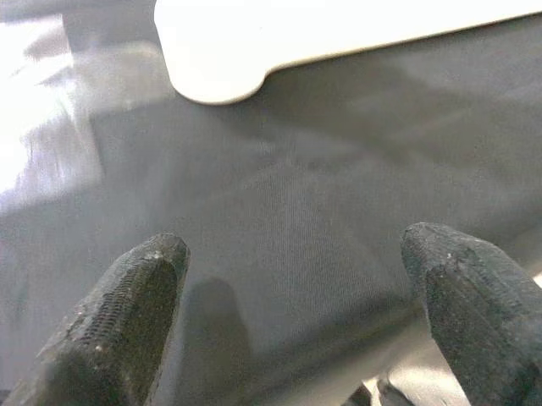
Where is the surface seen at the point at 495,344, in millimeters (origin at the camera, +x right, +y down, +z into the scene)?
(40, 25, 64)

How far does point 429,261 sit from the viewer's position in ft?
0.276

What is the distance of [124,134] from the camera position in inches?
6.57

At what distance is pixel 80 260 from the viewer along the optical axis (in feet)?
0.427

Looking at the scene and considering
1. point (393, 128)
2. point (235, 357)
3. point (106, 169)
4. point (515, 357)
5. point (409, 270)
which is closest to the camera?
point (515, 357)

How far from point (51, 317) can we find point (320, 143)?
0.134 meters

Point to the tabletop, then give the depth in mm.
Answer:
(279, 178), 162 mm

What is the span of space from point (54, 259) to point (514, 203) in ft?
0.668

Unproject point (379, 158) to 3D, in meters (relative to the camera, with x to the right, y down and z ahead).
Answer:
(0.053, -0.024, 0.175)

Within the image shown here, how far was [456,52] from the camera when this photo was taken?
0.742ft

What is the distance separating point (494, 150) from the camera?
0.187 m

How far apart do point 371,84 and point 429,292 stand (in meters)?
0.150

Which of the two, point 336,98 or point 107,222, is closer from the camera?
point 107,222

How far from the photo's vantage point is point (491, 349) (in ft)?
0.212

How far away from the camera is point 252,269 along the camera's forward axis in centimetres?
13.6

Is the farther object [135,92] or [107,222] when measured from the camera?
[135,92]

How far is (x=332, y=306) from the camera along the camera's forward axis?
0.433 ft

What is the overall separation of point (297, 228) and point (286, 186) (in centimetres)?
2.2
